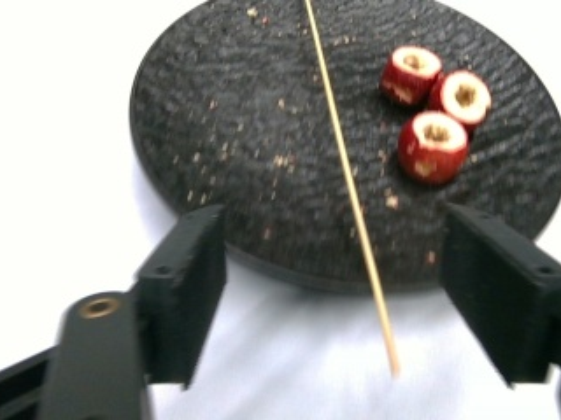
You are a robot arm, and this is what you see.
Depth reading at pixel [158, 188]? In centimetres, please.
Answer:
15 cm
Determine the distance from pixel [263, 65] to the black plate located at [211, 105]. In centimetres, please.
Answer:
4 cm
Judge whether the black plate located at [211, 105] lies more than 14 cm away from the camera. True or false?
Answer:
true
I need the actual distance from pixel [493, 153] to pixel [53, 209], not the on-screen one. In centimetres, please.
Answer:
21 cm
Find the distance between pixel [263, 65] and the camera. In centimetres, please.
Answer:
21 cm
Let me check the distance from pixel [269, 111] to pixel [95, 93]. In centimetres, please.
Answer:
10 cm
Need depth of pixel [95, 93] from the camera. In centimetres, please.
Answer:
21 cm
